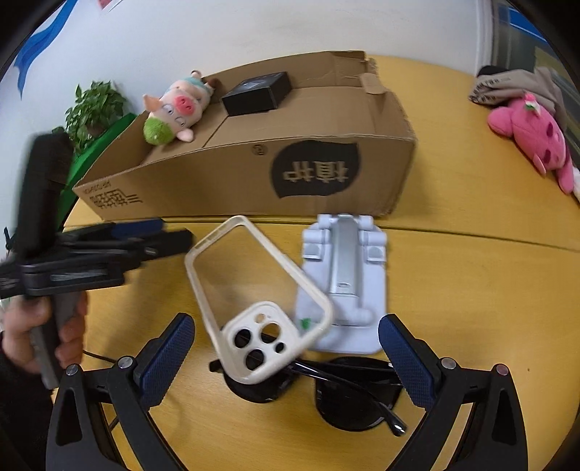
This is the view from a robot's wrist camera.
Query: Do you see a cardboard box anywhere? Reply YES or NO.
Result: YES
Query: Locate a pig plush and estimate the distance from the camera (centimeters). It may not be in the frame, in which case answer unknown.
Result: (178,109), 29 cm
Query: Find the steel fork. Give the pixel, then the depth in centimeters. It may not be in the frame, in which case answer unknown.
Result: unknown
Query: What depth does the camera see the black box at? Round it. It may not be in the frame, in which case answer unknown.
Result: In this image, the depth of the black box is roughly 30 cm.
